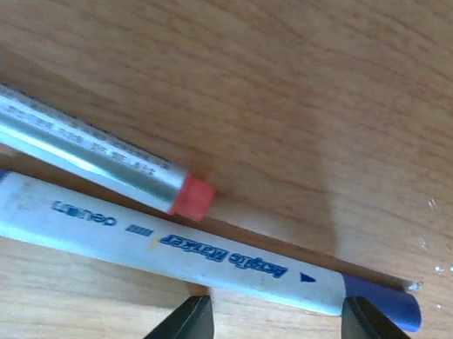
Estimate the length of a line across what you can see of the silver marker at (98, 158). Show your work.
True span ≈ 1.0 cm
Opposite edges: (89, 180), (109, 135)
Span in the image = √((109 - 89)² + (180 - 135)²) = 49 px
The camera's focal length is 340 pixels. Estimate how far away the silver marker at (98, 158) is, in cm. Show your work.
Depth = focal length · true span / span in the image = 340 · 1.0 / 49 = 6.9 cm
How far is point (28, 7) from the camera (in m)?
0.06
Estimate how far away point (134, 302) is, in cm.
9.4
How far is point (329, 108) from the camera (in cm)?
8.0
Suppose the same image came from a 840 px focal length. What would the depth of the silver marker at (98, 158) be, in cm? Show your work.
Depth = focal length · true span / span in the image = 840 · 1.0 / 49 = 17.1 cm
